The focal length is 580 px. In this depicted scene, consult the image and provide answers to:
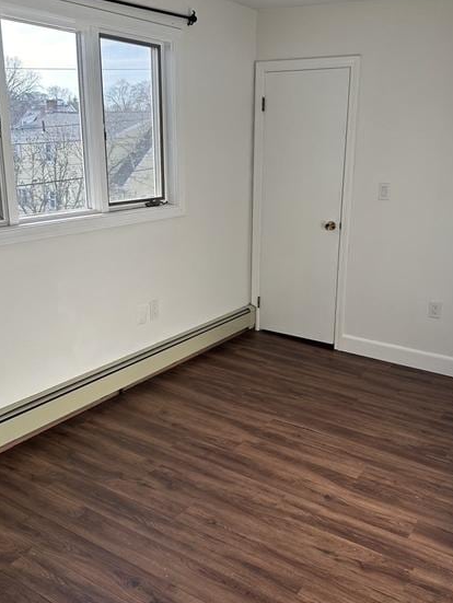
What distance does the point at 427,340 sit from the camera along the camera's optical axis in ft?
13.2

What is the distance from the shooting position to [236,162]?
436 centimetres

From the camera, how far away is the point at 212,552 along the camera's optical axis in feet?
7.62

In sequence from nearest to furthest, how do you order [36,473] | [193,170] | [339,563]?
[339,563] → [36,473] → [193,170]

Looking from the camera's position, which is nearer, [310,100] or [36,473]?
[36,473]

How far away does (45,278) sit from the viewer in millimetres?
3051

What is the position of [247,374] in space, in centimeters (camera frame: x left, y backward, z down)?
(-15, -397, 50)

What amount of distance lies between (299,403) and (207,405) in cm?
56

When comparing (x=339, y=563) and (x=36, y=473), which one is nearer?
(x=339, y=563)

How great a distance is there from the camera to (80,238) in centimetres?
321

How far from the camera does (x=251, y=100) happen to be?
14.4ft

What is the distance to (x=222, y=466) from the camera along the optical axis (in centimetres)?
290

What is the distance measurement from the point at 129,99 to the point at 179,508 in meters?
2.35

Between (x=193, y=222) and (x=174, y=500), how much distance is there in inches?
78.9

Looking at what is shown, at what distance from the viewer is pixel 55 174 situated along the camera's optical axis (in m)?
3.13

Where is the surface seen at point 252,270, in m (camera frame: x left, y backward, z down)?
(-0.21, -4.73, -0.25)

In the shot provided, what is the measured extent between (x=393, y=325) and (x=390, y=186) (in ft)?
3.22

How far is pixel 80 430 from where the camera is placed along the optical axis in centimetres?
324

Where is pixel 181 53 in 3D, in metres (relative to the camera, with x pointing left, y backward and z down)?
(0.29, -3.65, -1.57)

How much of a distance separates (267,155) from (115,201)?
1.44 m

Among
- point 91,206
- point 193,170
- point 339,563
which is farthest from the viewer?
point 193,170

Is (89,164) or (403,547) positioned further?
(89,164)

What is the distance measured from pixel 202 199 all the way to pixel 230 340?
1156 mm
